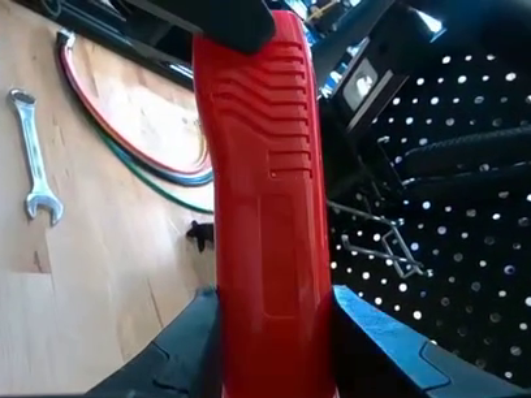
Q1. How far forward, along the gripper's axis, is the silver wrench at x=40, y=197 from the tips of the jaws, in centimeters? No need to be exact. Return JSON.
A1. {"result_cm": 23}

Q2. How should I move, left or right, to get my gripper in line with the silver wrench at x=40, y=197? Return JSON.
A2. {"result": "left"}

